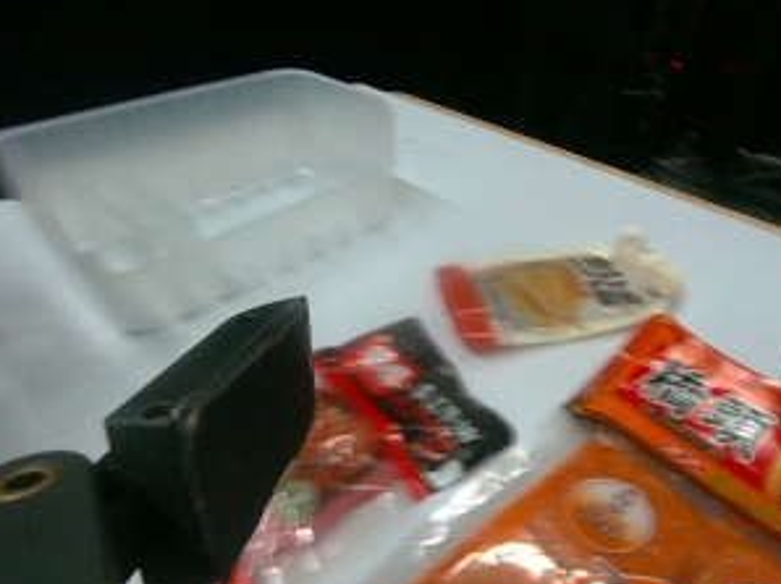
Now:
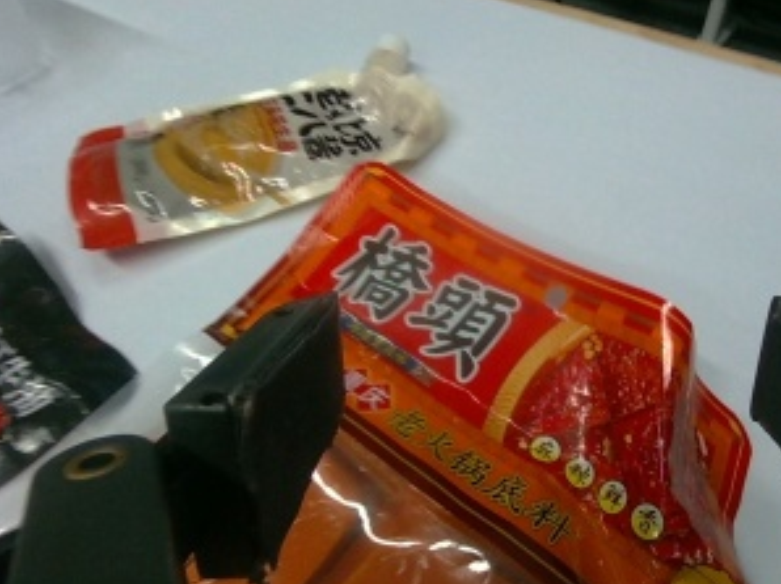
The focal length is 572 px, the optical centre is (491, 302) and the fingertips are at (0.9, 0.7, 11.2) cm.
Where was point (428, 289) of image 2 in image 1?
[709, 401]
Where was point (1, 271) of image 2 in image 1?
[420, 350]
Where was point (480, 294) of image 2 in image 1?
[746, 409]
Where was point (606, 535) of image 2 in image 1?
out of view
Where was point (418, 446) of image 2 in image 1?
[732, 496]
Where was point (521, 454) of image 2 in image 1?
out of view
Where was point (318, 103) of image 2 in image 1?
[594, 267]
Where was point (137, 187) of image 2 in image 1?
[494, 308]
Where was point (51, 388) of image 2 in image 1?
[475, 429]
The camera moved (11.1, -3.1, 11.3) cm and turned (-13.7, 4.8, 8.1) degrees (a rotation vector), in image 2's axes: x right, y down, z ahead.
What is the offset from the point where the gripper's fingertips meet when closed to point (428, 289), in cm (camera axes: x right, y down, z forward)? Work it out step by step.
Match in image 1: (709, 401)
Lens distortion: small
With the camera's turn undone = (709, 401) rotated by (13.7, -4.8, -8.1) degrees = (656, 235)
Shift in x = 656 − 428 = 228 px
Pixels from centre = 656 − 491 = 165 px
Depth = (focal length × move right − pixels from centre × move ahead) ÷ shift = (572 × 11.1 − 165 × 11.3) ÷ 228 = (6349.2 − 1864.5) ÷ 228 = 4484.7 ÷ 228 = 19.7 cm
Right of the camera = (x − centre x) × depth ÷ focal length = (428 − 491) × 19.7 ÷ 572 = -2.2 cm
Down from the camera = (y − centre y) × depth ÷ focal length = (289 − 302) × 19.7 ÷ 572 = -0.4 cm
Offset = (right, down, depth) − fingertips = (-2.2, -0.4, 19.7) − (0.9, 0.7, 11.2) = (-3.1, -1.1, 8.5) cm
Between the fingers? no
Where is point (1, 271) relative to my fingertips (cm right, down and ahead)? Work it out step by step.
Match in image 1: (420, 350)
Lens distortion: small
With the camera's turn undone = (420, 350) rotated by (13.7, -4.8, -8.1) degrees = (368, 226)
Shift in x = 368 − 1 = 367 px
Pixels from centre = 368 − 491 = -123 px
Depth = (focal length × move right − pixels from centre × move ahead) ÷ shift = (572 × 11.1 − (-123) × 11.3) ÷ 367 = (6349.2 − (-1389.9)) ÷ 367 = 7739.1 ÷ 367 = 21.1 cm
Right of the camera ≈ -18.3 cm
Down from the camera ≈ -1.2 cm
Offset = (right, down, depth) − fingertips = (-18.3, -1.2, 21.1) − (0.9, 0.7, 11.2) = (-19.2, -1.9, 9.9) cm
Between the fingers? no
